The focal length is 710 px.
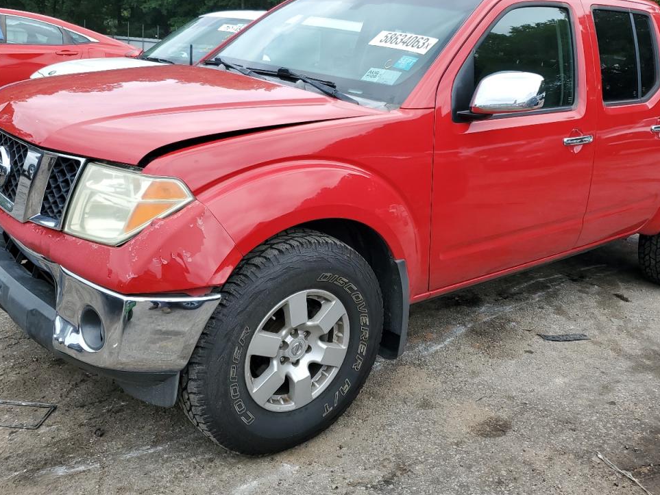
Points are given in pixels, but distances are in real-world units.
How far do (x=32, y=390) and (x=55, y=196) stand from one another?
41.9 inches

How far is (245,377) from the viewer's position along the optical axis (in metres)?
2.48

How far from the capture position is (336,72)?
316 centimetres

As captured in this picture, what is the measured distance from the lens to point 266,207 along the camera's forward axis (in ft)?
7.72

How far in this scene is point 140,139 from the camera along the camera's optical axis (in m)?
2.25

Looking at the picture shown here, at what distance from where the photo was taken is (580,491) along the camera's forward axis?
2.58m

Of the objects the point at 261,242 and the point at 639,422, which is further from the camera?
the point at 639,422

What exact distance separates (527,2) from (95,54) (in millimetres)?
7683

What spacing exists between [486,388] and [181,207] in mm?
1798

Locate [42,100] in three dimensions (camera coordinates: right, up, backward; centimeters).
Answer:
(-105, 54, -266)

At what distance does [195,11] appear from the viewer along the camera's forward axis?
52.3 meters

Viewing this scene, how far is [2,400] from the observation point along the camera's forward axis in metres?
2.98

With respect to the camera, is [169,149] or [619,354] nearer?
[169,149]

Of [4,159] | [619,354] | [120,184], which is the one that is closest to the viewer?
[120,184]

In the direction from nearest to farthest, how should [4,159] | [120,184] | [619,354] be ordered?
[120,184] → [4,159] → [619,354]

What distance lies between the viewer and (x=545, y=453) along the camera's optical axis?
2.81 meters

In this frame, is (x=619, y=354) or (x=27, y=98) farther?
(x=619, y=354)

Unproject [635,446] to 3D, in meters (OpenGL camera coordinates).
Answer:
(1.26, -0.82, -2.89)

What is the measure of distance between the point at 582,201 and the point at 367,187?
61.8 inches

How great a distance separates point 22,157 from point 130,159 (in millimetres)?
578

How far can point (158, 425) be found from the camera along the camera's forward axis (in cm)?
288

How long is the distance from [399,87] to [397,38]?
356 mm

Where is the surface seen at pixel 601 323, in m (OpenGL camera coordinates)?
(1.62, -0.45, -4.17)
